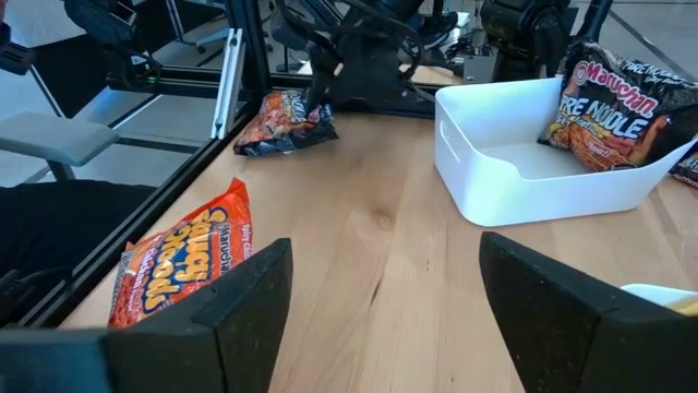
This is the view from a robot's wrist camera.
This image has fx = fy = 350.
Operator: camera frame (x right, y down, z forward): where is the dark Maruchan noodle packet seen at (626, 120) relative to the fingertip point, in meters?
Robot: (0.240, -0.085, 0.204)
